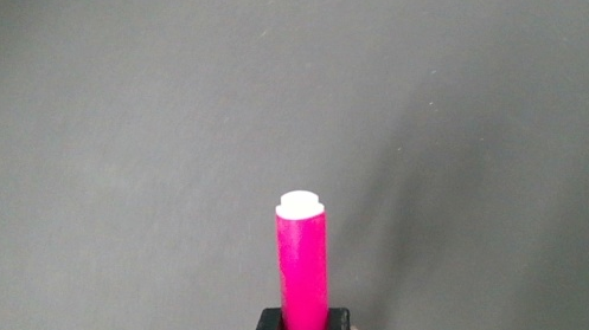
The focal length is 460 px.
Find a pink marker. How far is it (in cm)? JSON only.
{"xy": [301, 219], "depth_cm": 13.4}
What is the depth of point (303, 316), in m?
0.14
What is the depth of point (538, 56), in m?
0.42
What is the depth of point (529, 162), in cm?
42.0
